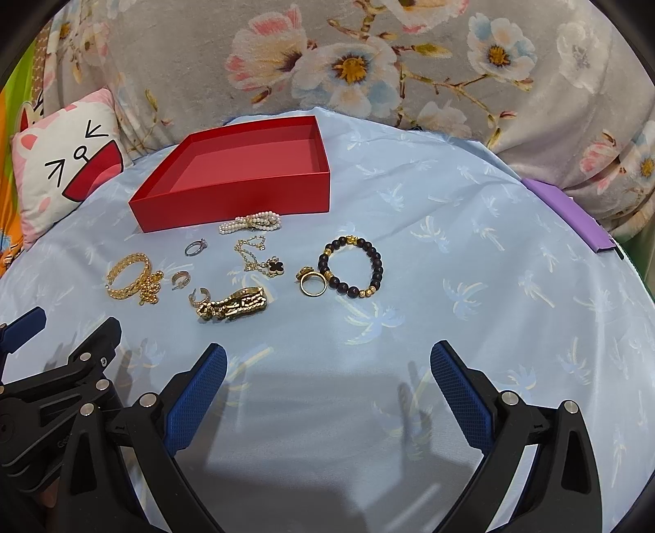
Which would the camera see as farther away: point (312, 342) or point (423, 473)? That would be point (312, 342).
Which would the camera see as farther away: point (426, 391) or point (196, 341)? That would be point (196, 341).
Which would the camera see as farther away: point (142, 350) or point (251, 281)? That would be point (251, 281).
